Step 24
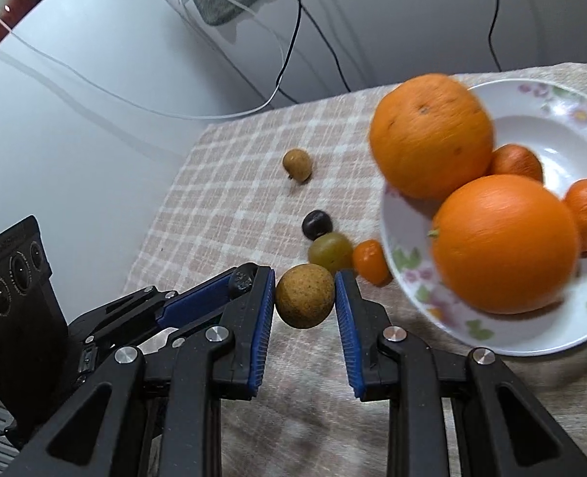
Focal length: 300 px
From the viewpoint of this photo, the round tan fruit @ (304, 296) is 11.4 centimetres away.
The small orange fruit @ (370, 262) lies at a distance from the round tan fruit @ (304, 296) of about 8.3 centimetres.
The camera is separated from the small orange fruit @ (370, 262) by 18.4 centimetres.
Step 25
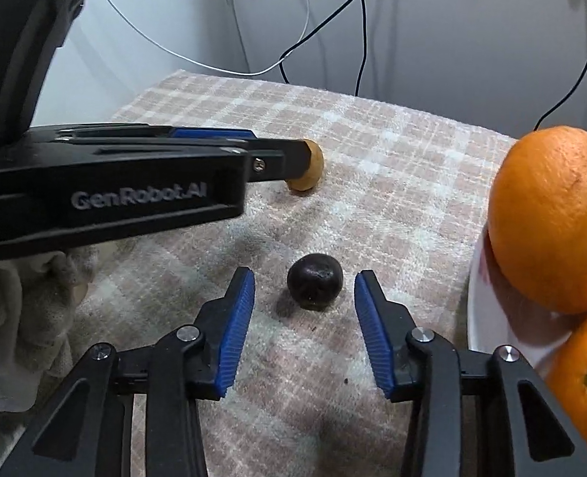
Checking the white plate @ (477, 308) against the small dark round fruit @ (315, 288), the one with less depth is the white plate.
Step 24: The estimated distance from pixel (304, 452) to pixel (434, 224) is 16.4 centimetres.
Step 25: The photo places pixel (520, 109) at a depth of 27.1 centimetres.
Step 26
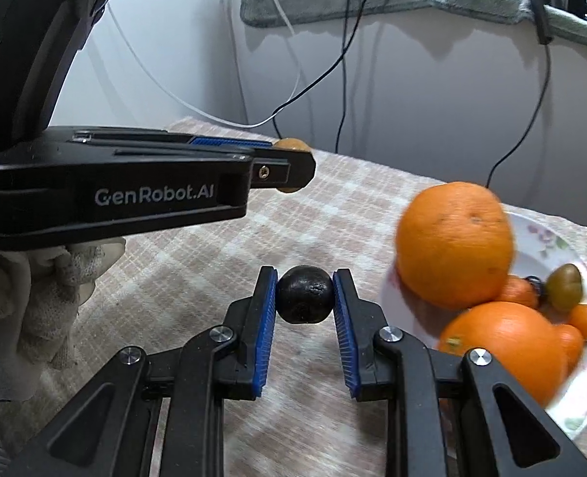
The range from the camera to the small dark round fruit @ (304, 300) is 11.2 centimetres.
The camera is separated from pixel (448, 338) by 11.8 centimetres.
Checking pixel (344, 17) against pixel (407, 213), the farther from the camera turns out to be pixel (344, 17).
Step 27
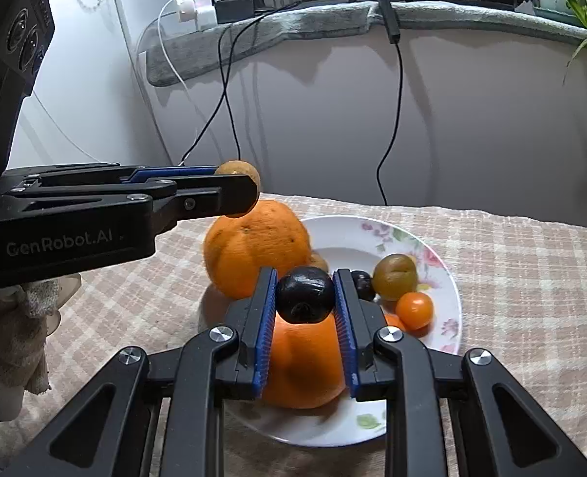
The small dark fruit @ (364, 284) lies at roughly 20.3 centimetres from the camera.
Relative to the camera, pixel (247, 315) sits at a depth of 9.1 centimetres.
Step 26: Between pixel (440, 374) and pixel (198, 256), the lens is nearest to pixel (440, 374).
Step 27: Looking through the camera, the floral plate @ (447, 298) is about 17.6 centimetres away.
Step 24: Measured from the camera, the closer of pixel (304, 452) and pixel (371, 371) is pixel (371, 371).
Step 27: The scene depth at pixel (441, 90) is 31.8 centimetres.
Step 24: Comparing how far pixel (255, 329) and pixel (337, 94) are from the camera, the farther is pixel (337, 94).
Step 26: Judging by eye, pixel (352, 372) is 7.2 centimetres from the camera.
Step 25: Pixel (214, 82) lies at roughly 29.0 centimetres from the camera.
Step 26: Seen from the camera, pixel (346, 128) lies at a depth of 46.7 centimetres.
